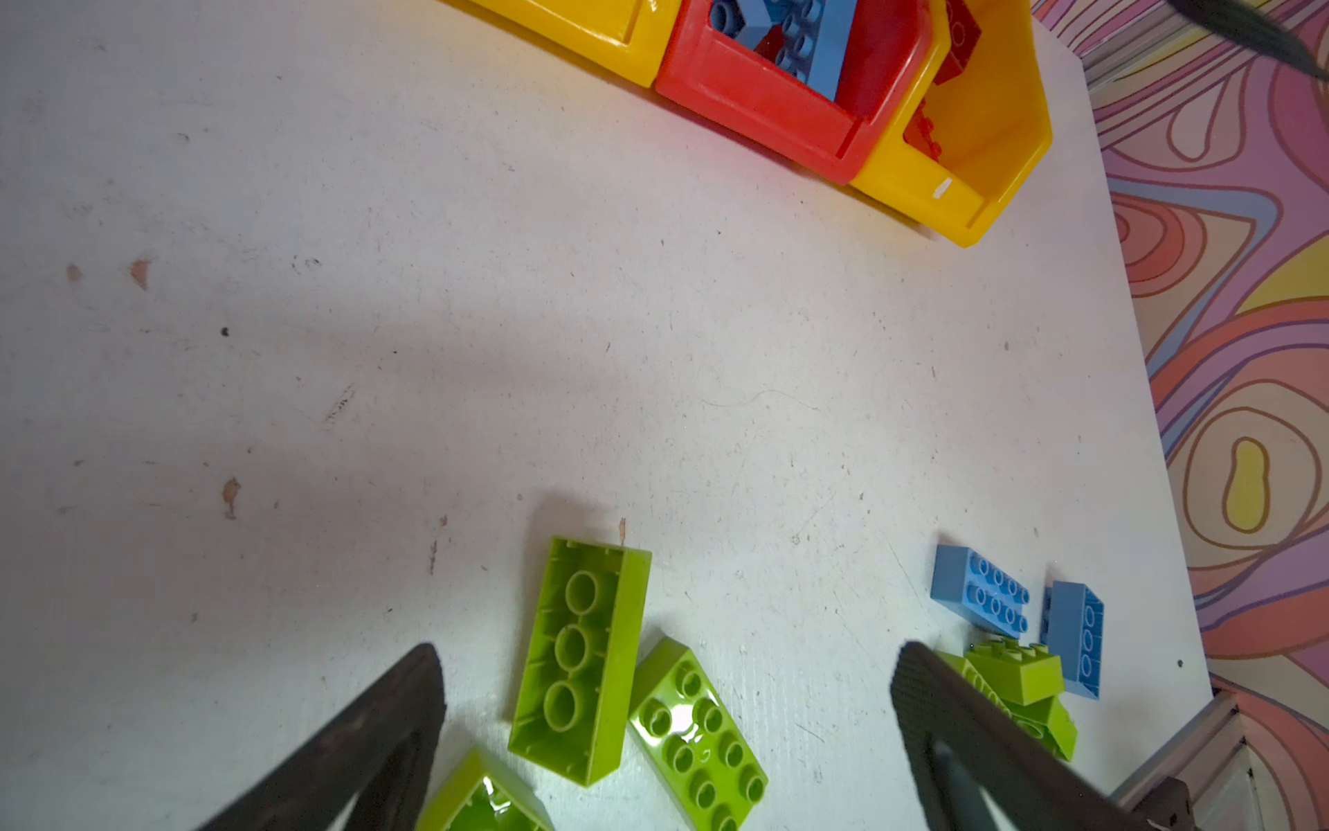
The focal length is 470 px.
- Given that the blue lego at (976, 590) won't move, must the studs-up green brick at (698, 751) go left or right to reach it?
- Right
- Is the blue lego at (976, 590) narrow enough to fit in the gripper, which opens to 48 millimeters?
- Yes
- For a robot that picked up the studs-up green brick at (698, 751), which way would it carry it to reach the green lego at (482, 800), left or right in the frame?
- Left
